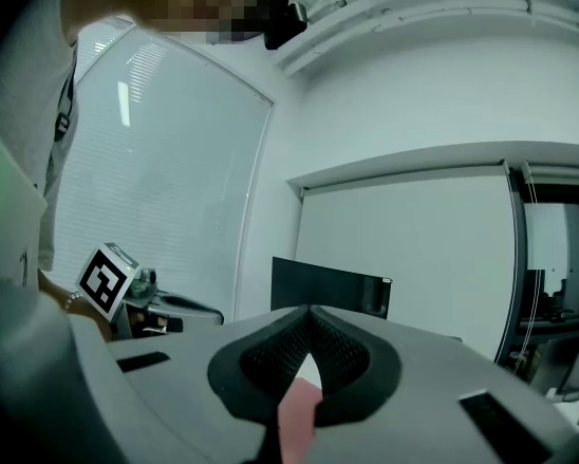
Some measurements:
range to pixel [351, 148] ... 33.4in
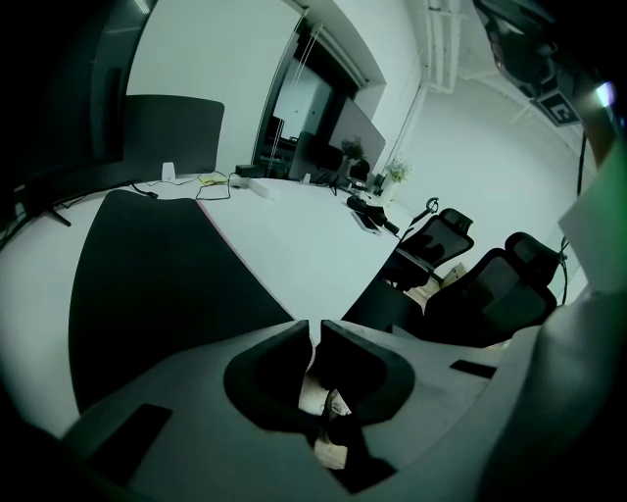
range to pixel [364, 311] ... 24.2in
